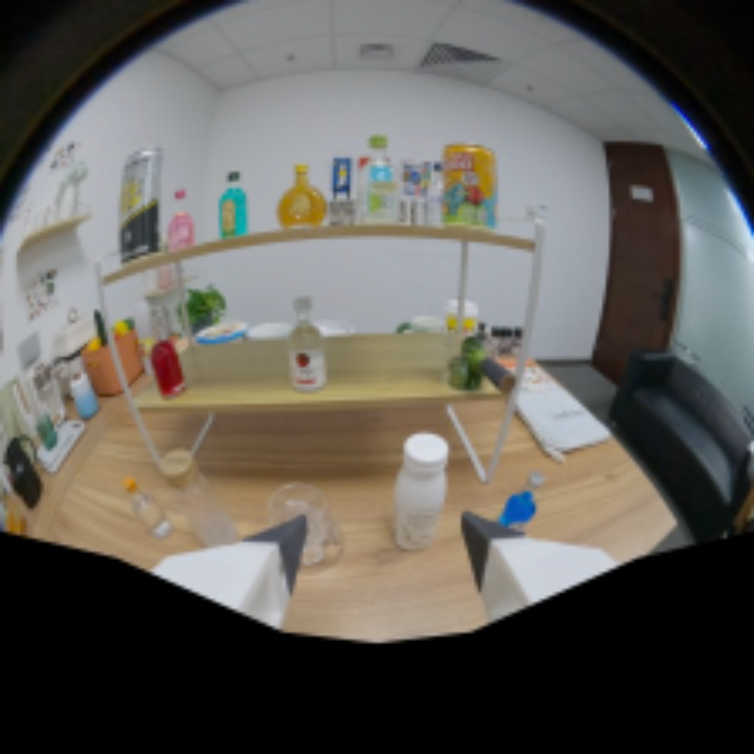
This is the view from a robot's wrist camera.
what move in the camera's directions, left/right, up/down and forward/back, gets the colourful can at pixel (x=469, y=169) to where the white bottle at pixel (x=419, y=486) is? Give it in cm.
left 4.8 cm, down 29.1 cm, forward 3.9 cm
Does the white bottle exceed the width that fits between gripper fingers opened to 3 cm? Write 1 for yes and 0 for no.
1
